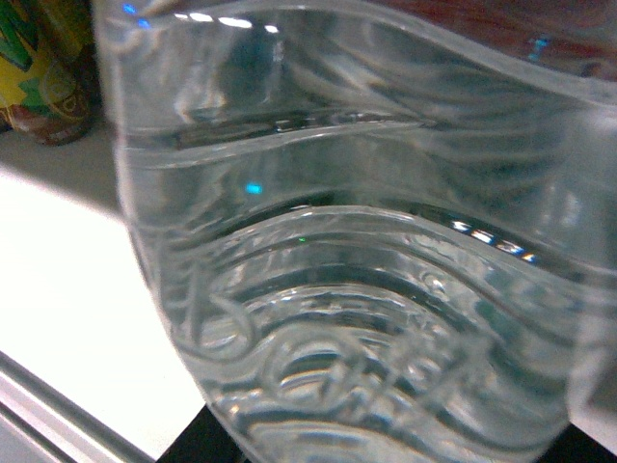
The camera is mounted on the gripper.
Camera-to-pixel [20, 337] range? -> 23 centimetres.
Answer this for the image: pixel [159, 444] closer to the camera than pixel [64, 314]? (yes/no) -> Yes.
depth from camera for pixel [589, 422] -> 17 centimetres.
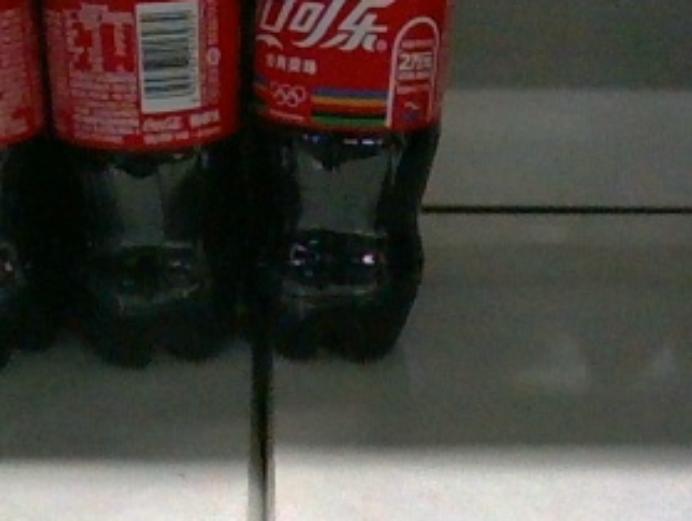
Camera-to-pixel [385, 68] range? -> 39 centimetres.
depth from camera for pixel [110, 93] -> 39 centimetres.
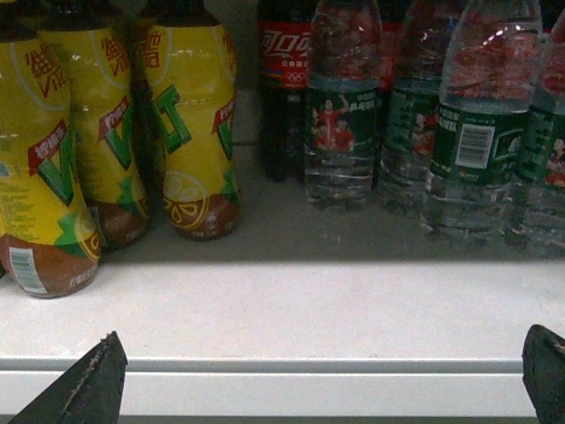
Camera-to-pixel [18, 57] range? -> 27 centimetres.
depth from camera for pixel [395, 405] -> 29 centimetres.
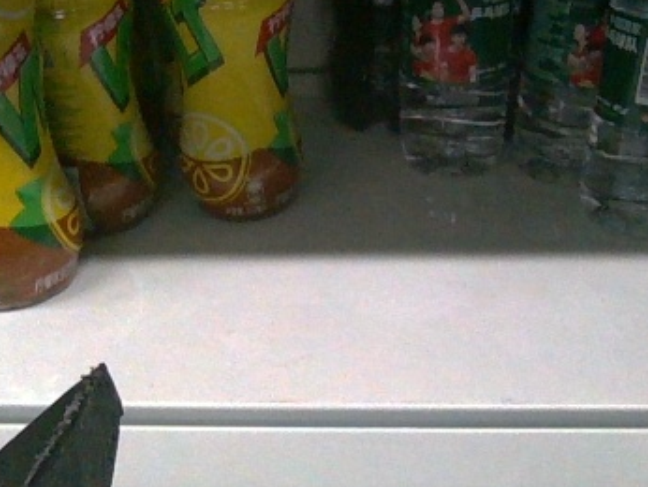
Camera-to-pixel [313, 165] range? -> 48 centimetres.
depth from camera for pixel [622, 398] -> 30 centimetres.
